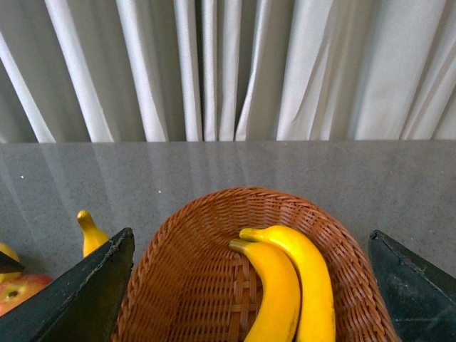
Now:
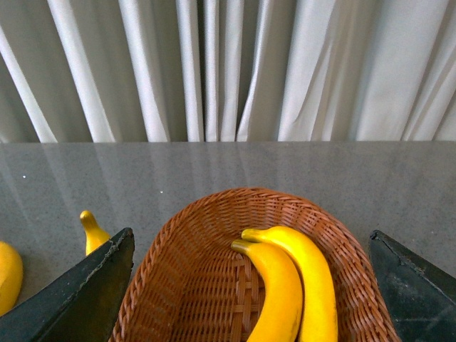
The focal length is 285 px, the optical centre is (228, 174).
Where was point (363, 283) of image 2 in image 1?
[360, 282]
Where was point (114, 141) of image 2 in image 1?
[112, 141]
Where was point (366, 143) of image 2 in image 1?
[365, 142]
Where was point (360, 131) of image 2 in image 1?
[359, 130]
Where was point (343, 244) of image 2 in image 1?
[340, 243]
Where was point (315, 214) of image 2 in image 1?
[313, 213]
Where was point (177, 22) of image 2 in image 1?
[175, 21]
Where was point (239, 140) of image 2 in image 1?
[237, 140]
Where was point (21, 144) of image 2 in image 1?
[20, 145]
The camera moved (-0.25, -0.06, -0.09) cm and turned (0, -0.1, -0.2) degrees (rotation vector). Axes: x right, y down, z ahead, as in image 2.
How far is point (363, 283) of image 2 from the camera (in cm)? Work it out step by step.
In image 1: (360, 282)
Lens distortion: small
Without the rotation = (360, 282) rotated by (0, 0.1, 0.2) degrees = (360, 283)
Shift in x = 360 - 363 = -3 px, too small to triangulate
Estimated depth ~ 28.5 cm
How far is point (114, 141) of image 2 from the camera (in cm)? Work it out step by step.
In image 1: (112, 141)
Lens distortion: small
Without the rotation = (112, 141) rotated by (0, 0.1, 0.2) degrees = (113, 141)
Shift in x = 113 - 114 = -1 px, too small to triangulate
Estimated depth ~ 68.8 cm
